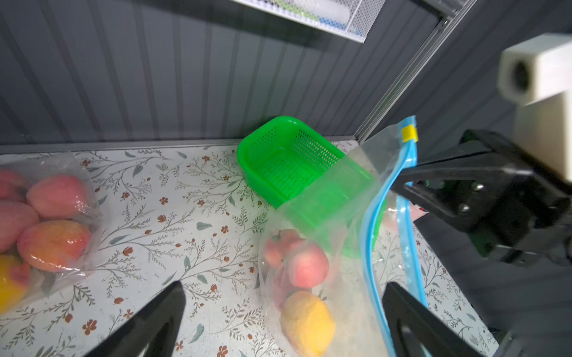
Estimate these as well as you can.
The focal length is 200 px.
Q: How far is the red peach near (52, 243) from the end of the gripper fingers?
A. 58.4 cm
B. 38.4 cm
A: B. 38.4 cm
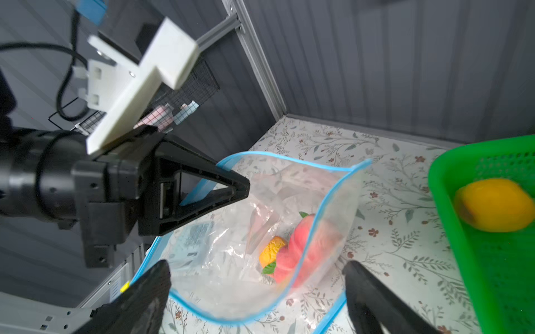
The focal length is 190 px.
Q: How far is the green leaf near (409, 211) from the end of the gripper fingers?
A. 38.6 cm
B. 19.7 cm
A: A. 38.6 cm
